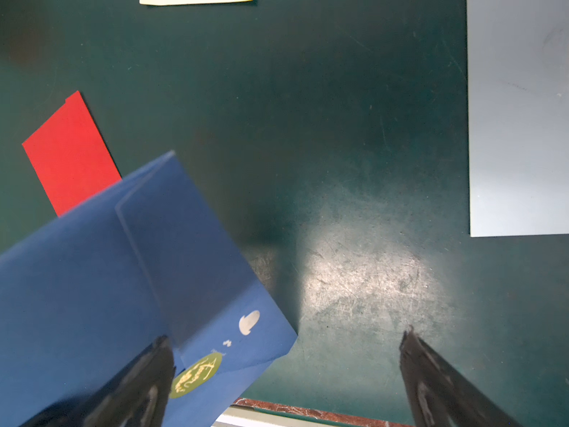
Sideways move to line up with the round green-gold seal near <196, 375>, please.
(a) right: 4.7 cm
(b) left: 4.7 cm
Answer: b
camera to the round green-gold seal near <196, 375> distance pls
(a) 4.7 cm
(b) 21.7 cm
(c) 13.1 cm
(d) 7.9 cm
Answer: c
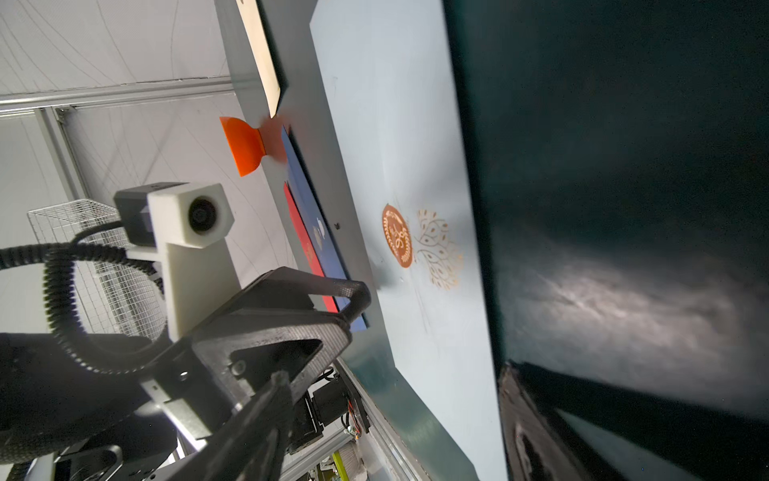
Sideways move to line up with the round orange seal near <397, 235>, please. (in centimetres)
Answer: right: 0.2 cm
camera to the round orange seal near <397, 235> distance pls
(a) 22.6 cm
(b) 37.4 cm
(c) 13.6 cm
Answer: c
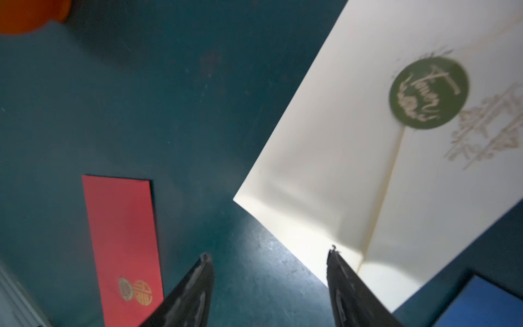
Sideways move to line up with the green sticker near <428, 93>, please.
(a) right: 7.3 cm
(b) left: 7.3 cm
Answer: a
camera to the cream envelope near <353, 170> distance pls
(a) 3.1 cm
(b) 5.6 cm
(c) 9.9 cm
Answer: c
